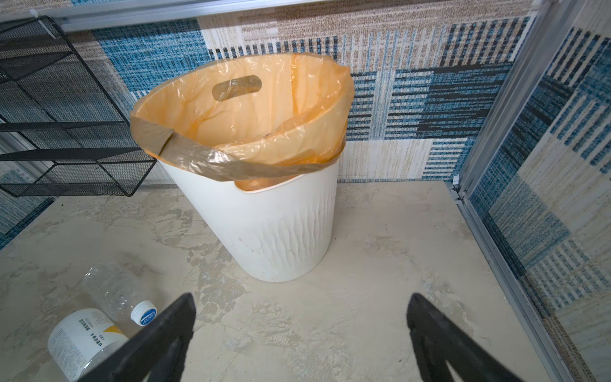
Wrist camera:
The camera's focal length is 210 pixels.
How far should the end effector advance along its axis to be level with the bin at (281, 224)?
around 0.166m
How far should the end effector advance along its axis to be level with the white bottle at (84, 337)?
around 0.123m
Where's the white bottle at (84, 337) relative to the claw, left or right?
left
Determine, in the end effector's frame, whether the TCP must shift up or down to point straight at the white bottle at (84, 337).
down
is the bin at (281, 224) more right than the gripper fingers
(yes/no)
no
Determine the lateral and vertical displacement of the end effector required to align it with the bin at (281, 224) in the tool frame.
left: 0.029m, down: 0.074m
